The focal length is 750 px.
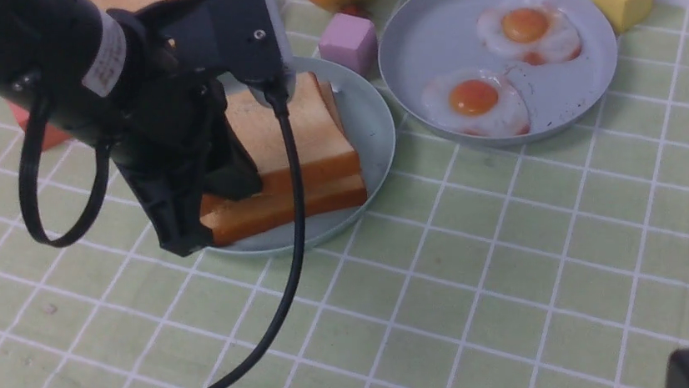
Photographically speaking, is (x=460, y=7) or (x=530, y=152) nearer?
(x=530, y=152)

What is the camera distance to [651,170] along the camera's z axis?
52.5cm

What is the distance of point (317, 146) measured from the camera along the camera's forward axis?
52.1cm

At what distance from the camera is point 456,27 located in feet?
2.087

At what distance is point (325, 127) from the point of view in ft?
1.748

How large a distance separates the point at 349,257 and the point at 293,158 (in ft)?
0.352

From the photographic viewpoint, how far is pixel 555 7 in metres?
0.627

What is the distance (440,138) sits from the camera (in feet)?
1.874

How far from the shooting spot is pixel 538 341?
1.512ft

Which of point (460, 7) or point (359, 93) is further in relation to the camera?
point (460, 7)

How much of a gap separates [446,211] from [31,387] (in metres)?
0.291

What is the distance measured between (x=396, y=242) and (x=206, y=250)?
133mm

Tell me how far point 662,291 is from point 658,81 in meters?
0.190

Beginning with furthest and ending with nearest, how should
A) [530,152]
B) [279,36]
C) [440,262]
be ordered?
[530,152] > [440,262] > [279,36]

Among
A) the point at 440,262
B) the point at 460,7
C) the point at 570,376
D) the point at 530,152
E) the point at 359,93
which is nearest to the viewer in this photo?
the point at 570,376

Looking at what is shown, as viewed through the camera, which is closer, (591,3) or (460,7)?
(591,3)

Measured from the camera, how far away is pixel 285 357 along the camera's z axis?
0.482 m

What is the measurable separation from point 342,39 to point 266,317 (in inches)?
9.09

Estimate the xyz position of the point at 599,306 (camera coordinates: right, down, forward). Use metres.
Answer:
(0.163, 0.072, 0.469)

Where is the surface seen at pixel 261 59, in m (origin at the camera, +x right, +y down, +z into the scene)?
(-0.041, -0.067, 0.387)

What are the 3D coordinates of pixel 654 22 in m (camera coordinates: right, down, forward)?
(0.257, -0.143, 0.614)

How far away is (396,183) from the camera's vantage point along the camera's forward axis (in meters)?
0.552
